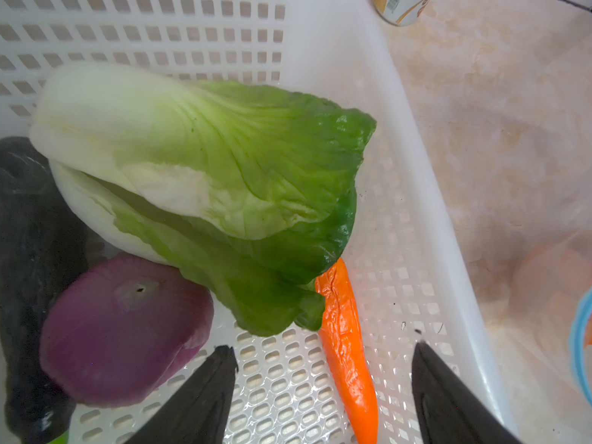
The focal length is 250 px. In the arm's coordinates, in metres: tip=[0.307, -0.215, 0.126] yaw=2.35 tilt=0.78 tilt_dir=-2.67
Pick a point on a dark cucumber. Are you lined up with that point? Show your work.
Dark cucumber: at (35, 232)
Spot straight below the gripper: (276, 324)
Error right in the picture ≈ -0.137 m
Error up in the picture ≈ 0.052 m
Picture right, in the arm's axes = (cos(yaw), sin(yaw)) = (cos(2.35), sin(2.35)) = (-0.703, 0.711)
Picture up, in the arm's axes = (-sin(yaw), cos(yaw)) = (-0.711, -0.703)
Move = error right · picture right + error up · picture up = -0.137 · (-0.703, 0.711) + 0.052 · (-0.711, -0.703) = (0.059, -0.134) m
Target = tip + move = (0.307, -0.215) + (0.059, -0.134) = (0.366, -0.349) m
Length of the move = √(0.059² + (-0.134)²) = 0.146 m
Lined up (within 0.02 m)? 0.146 ≥ 0.02, so no
